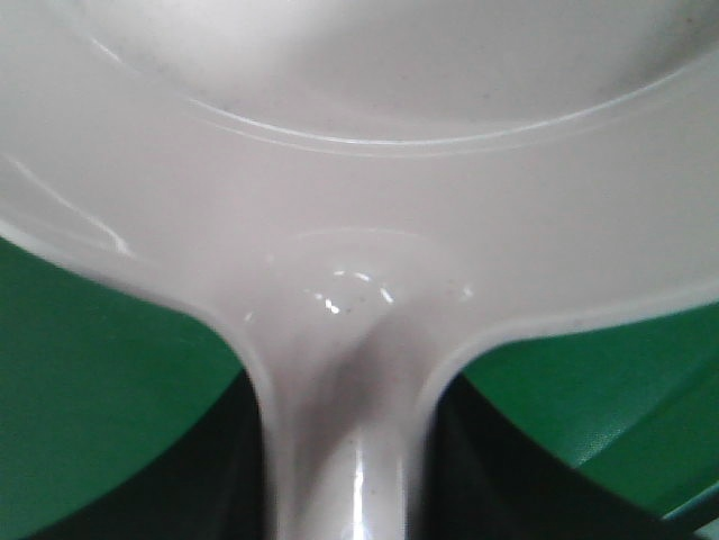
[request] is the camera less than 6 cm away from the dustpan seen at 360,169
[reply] No
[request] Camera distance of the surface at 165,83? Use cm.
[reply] 11.7 cm
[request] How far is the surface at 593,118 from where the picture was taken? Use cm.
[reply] 11.2 cm
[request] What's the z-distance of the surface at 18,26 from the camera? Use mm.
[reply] 108 mm
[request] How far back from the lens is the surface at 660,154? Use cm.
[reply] 10.6 cm
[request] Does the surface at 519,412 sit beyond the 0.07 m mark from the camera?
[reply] Yes
